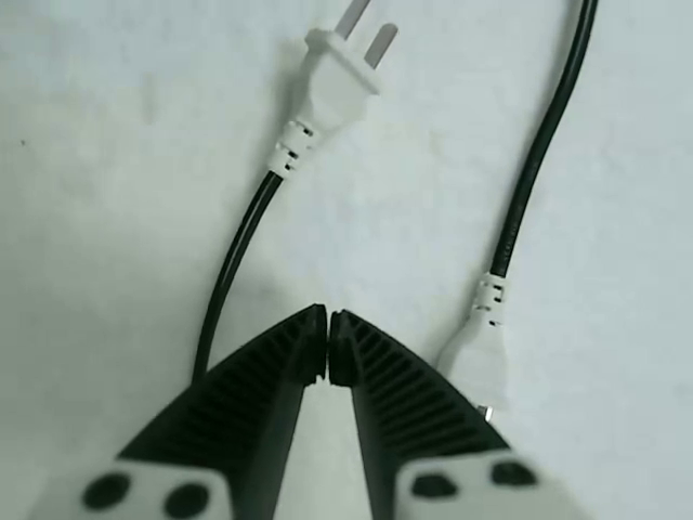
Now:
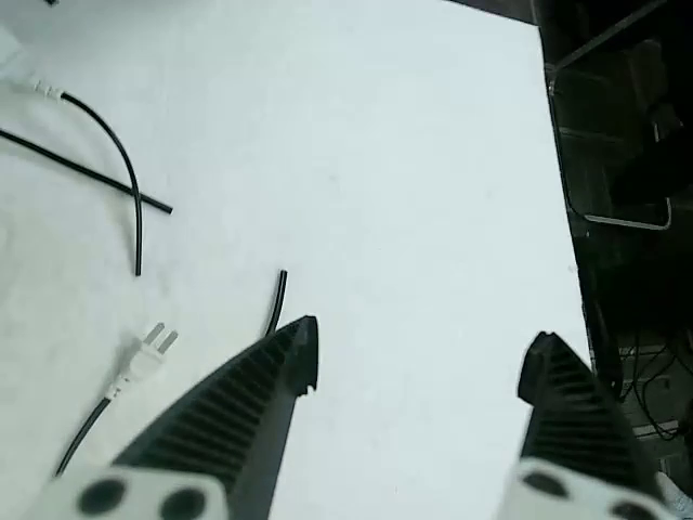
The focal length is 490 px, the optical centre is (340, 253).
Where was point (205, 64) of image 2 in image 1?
out of view
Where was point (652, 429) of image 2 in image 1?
out of view
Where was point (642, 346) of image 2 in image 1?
out of view
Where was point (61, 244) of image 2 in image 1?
out of view
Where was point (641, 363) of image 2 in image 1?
out of view
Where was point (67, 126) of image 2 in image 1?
out of view
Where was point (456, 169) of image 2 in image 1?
out of view
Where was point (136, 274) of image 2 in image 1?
out of view
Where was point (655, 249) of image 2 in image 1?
out of view
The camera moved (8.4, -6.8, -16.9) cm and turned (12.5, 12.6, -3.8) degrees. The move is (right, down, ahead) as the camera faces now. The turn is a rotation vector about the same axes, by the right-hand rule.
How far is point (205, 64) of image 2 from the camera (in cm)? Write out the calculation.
In image 1: out of view, so can't triangulate
Depth: about 37.2 cm
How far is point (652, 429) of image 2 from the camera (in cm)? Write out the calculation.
In image 1: out of view, so can't triangulate
Depth: about 133.8 cm
